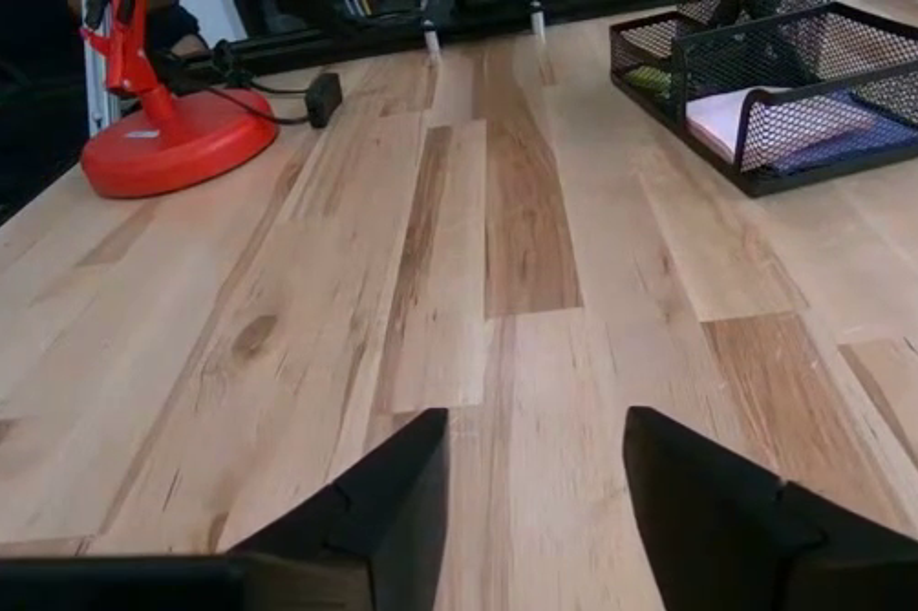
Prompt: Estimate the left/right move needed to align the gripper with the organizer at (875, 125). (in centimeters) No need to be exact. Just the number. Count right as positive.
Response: +19

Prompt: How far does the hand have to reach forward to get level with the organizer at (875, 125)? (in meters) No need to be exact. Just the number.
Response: 0.23

